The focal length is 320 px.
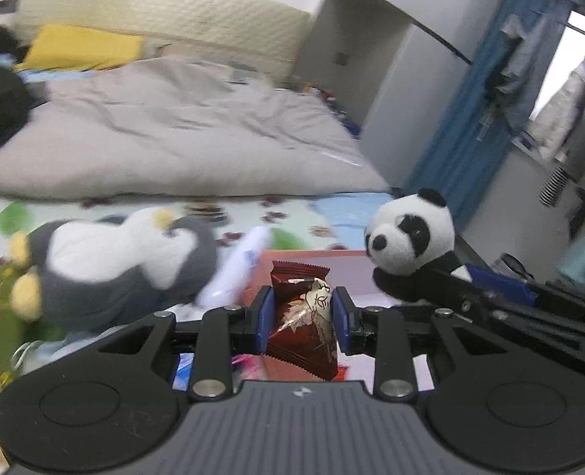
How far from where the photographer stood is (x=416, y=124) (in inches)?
84.59

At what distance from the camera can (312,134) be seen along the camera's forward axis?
46.81 inches

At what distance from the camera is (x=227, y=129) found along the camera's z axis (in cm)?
82.9

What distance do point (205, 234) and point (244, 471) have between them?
0.449m

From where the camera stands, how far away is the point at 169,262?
0.409m

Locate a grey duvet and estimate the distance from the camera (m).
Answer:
[169, 141], 0.677 m

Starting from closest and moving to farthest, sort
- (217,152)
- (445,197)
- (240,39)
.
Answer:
1. (217,152)
2. (240,39)
3. (445,197)

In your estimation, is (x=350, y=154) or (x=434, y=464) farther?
(x=350, y=154)

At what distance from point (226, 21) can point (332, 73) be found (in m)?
0.876

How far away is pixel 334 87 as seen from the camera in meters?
2.144

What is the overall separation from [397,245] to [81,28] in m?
1.906

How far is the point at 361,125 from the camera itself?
6.530 feet

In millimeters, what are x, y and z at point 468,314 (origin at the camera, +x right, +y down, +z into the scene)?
(85, 39, 136)

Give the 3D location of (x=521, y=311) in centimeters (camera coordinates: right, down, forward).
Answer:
(10.3, 3.6, 11.4)

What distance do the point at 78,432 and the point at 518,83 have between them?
63.84 inches

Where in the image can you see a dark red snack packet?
(304, 327)

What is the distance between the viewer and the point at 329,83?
211.9 centimetres

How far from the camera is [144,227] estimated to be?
0.413 meters

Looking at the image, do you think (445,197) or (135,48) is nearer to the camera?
(135,48)

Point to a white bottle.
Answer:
(236, 268)
